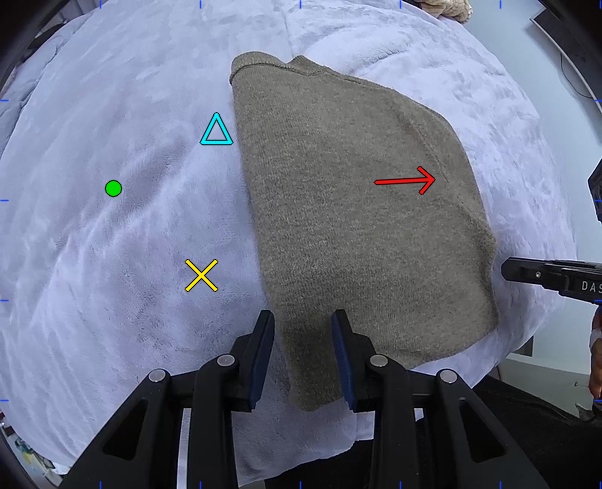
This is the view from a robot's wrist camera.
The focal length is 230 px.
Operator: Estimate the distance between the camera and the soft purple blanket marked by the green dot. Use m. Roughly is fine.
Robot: 0.15
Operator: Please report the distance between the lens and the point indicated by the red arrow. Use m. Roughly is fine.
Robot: 0.17
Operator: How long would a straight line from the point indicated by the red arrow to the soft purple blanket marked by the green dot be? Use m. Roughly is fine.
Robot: 0.29
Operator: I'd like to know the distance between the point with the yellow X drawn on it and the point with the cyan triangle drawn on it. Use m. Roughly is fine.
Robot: 0.13
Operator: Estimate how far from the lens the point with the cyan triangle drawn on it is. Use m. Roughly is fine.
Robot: 0.18
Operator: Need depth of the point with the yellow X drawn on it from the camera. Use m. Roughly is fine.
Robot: 0.16
